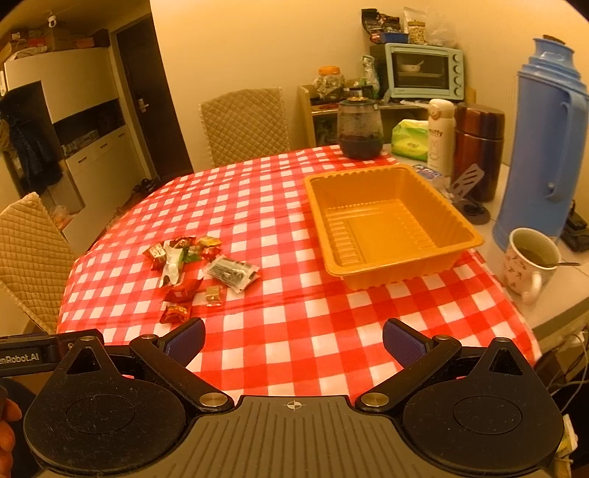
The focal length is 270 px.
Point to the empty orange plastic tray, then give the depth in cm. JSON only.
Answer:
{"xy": [390, 224], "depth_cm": 46.1}

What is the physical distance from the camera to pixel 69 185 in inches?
67.91

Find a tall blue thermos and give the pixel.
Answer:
(549, 147)

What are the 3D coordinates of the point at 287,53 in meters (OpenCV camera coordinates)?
(-0.033, -1.107, 1.220)

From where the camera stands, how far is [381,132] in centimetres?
66.4

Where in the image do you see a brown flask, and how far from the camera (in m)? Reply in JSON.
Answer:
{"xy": [479, 147], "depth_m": 0.419}

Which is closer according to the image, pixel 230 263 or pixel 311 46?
pixel 230 263

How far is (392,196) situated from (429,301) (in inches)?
10.46

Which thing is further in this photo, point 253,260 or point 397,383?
point 253,260

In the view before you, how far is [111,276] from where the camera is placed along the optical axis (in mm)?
477

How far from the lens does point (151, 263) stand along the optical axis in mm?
487

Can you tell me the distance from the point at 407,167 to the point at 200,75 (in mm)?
1372

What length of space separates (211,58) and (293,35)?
47.0 cm

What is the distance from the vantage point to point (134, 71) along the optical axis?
2310 mm

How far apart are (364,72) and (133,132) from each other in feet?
8.995

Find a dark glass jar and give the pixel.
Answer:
(360,129)

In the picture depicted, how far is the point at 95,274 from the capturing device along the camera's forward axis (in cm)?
49.1

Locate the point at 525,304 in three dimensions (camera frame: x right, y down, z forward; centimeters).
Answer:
(32.0, 6.9, 27.4)

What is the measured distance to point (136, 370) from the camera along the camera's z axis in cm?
7.7

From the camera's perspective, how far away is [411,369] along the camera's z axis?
6.9cm

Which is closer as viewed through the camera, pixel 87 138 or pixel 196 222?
pixel 196 222

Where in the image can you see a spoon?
[567,264]
